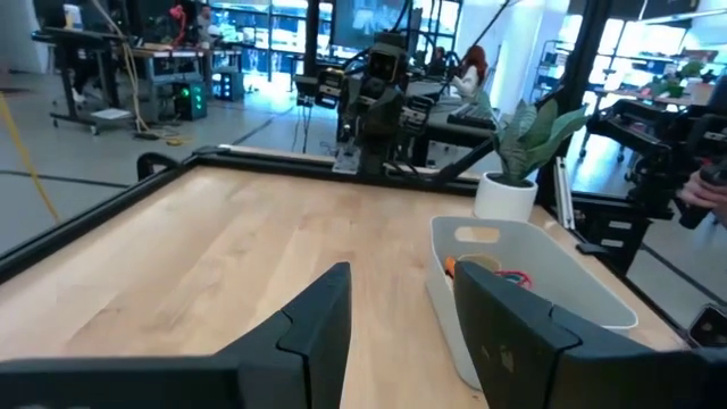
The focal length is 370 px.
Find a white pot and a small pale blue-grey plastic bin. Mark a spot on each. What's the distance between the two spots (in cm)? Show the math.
White pot: pixel (503, 202), depth ≈ 62.2 cm
Small pale blue-grey plastic bin: pixel (526, 250), depth ≈ 45.9 cm
Offset across the image ≈ 7.0 cm
Depth offset = 62.2 - 45.9 = 16.3 cm
Straight-line distance = sqrt(offset across the image^2 + depth offset^2) = sqrt(7.0^2 + 16.3^2) = 17.7 cm
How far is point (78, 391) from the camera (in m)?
0.04
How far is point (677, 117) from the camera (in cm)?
69.9
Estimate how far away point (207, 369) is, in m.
0.04
